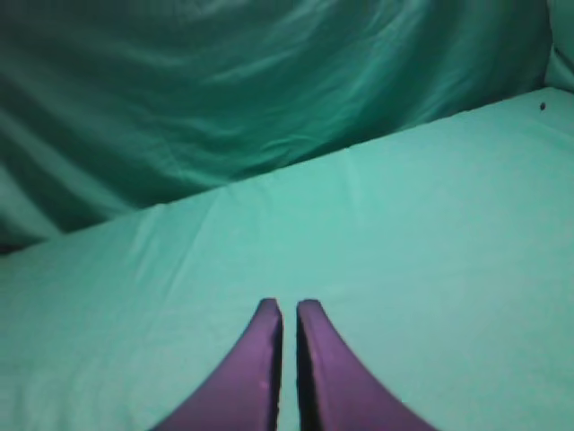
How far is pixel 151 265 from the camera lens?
2.026ft

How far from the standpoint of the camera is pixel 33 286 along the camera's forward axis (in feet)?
2.348

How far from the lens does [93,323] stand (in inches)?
21.28

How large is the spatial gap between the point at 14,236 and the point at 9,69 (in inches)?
13.34

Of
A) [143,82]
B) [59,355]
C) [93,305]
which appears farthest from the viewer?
[143,82]

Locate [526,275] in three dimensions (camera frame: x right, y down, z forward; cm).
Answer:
(18.6, 5.9, 34.9)

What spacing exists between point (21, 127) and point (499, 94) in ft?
2.648

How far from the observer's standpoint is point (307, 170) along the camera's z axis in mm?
696

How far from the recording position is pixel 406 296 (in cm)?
37.5

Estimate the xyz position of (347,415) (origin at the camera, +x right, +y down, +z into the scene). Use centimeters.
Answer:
(0.9, 3.2, 6.7)

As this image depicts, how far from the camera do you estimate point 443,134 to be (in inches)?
24.51

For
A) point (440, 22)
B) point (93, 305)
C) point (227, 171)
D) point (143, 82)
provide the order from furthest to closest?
point (227, 171)
point (143, 82)
point (440, 22)
point (93, 305)

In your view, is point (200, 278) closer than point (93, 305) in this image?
Yes

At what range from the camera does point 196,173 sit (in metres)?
0.812

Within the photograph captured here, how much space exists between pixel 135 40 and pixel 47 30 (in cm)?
14.3

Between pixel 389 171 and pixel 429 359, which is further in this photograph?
pixel 389 171

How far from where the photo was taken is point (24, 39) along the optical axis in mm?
711

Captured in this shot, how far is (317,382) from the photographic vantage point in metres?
0.078

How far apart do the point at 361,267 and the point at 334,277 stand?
0.029 m

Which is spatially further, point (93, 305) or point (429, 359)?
point (93, 305)

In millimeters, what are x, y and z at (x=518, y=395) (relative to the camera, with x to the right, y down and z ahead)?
(139, 118, 269)

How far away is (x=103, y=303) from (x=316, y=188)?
12.65 inches

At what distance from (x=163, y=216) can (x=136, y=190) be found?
0.116 meters
